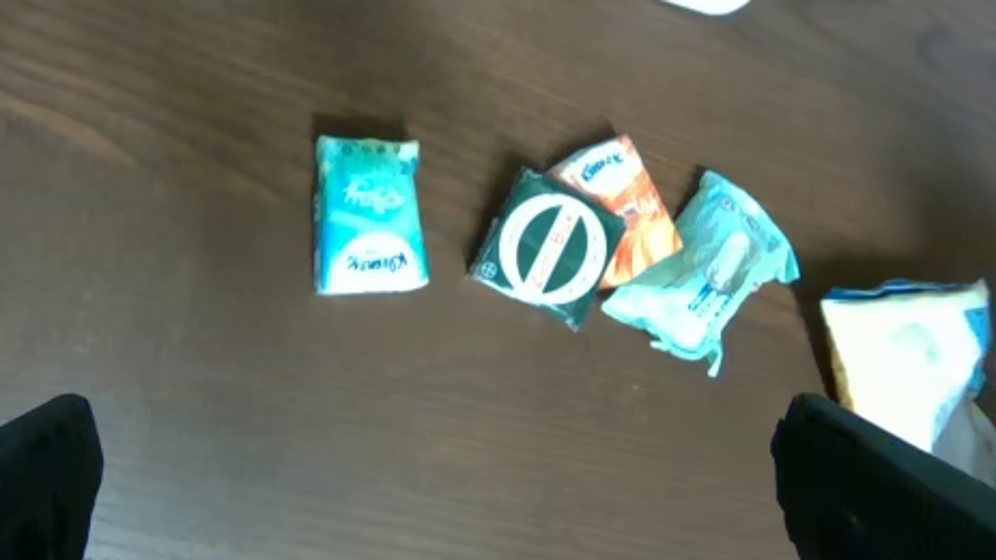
<question>Is the gripper to the left of the snack bag at (605, 173) in the image?
[1] Yes
[2] No</question>
<answer>1</answer>
<question>How far to go forward till I'm level with the snack bag at (605, 173)?
[1] 44cm
[2] 28cm
[3] 18cm</question>
<answer>2</answer>
